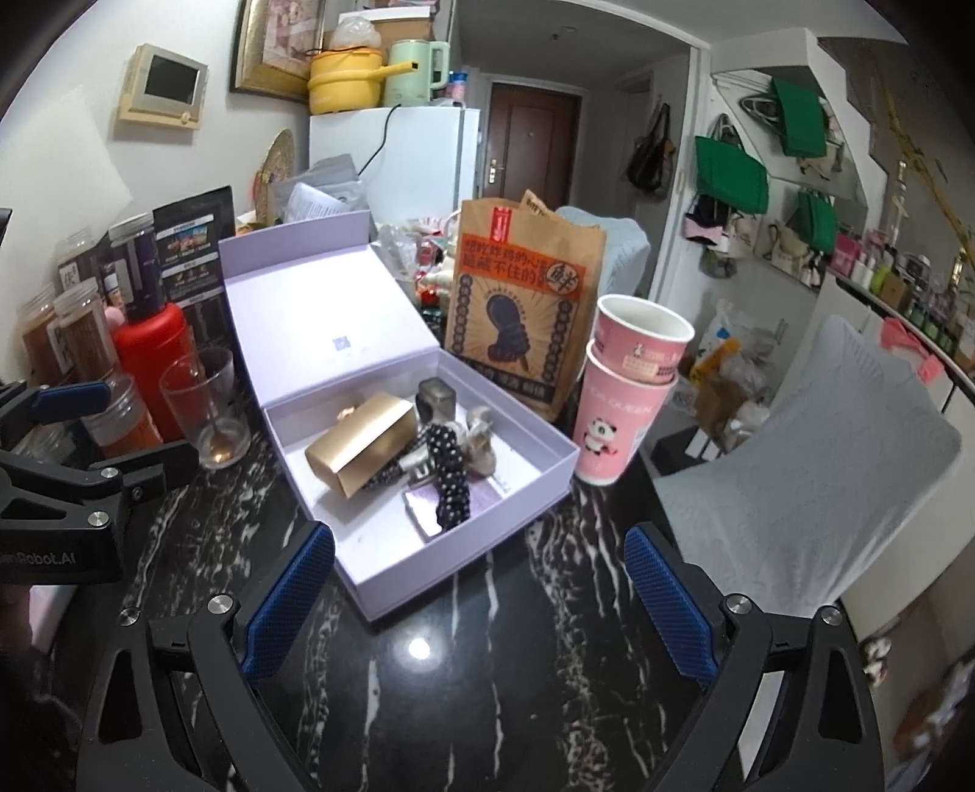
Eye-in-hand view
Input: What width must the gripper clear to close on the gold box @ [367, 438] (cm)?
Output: roughly 5.5 cm
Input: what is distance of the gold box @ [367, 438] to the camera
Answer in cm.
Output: roughly 30.6 cm
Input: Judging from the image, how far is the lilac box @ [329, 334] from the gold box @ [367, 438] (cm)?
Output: roughly 16.6 cm
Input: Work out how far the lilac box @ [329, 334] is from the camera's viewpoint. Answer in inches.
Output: roughly 15.8 in
